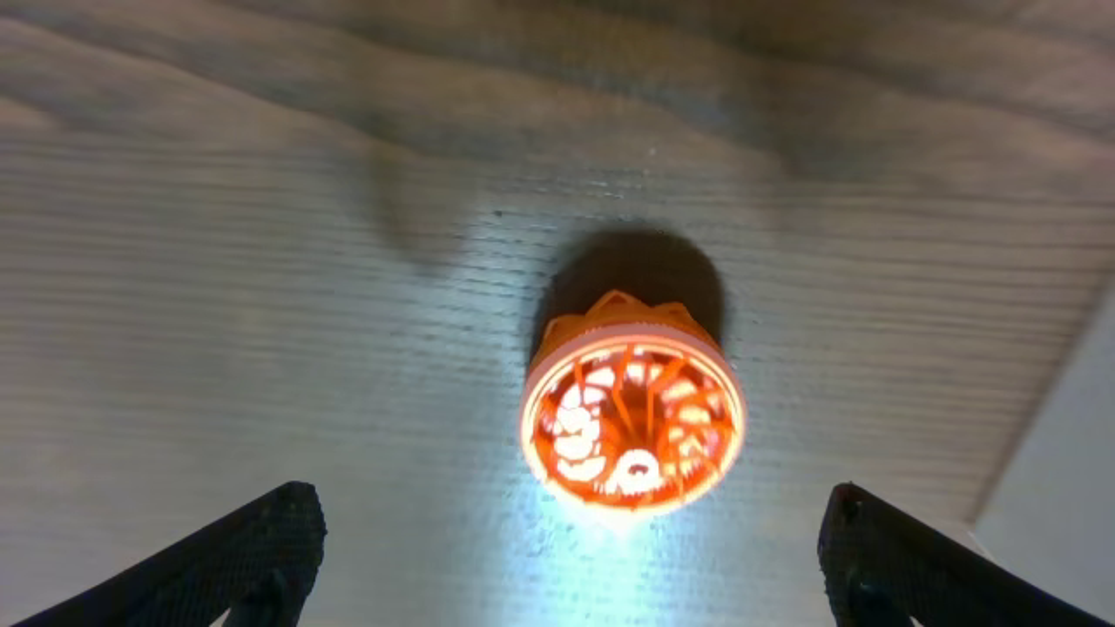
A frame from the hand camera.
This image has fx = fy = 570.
1. Can you estimate how wide the orange toy located at x=633, y=415 actually is? (in mm)
I'd put it at 48mm.
2. Estimate the camera's range to the orange toy located at x=633, y=415. (in mm)
Roughly 121mm.
